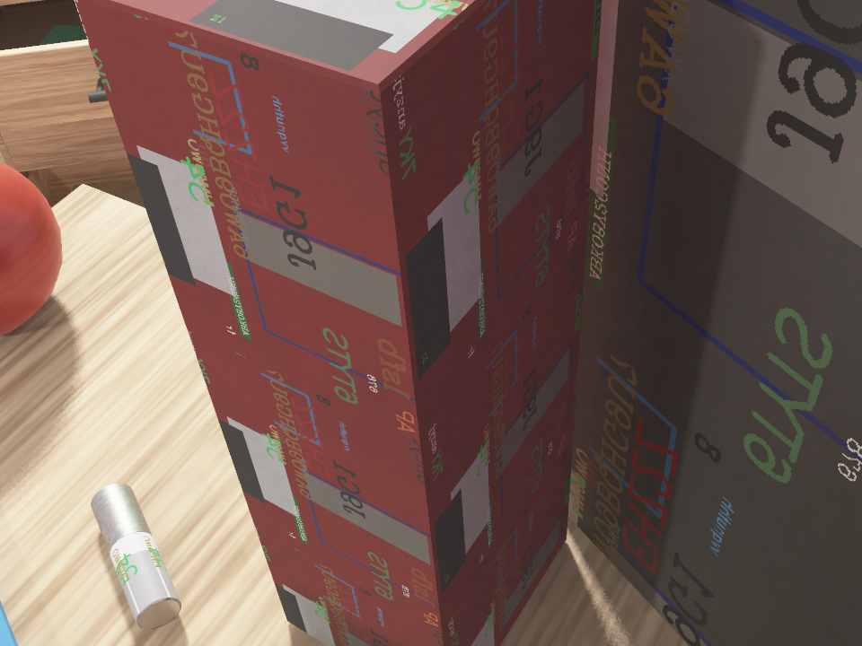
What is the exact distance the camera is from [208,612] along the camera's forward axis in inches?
12.43

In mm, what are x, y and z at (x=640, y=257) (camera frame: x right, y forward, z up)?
(48, 227, 15)

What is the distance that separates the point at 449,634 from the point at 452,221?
0.127 meters

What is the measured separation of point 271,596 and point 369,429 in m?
0.141

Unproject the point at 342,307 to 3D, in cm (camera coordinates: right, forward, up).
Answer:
(-1.5, 17.6, 0.3)

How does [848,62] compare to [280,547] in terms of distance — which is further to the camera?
[280,547]

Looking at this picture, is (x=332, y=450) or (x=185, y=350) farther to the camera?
(x=185, y=350)

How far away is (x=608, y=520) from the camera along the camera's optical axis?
0.306 meters

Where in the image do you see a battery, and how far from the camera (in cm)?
(136, 556), 31.5 cm

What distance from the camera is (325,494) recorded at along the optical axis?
23.2 cm

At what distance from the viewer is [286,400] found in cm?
21.2

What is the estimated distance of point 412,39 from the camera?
5.64 inches

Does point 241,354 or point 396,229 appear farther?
point 241,354

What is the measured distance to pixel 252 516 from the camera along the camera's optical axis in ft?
0.880

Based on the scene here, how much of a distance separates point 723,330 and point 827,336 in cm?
2.9

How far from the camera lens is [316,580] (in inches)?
10.73

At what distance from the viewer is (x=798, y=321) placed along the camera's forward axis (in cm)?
19.2

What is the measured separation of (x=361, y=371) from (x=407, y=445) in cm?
1.9
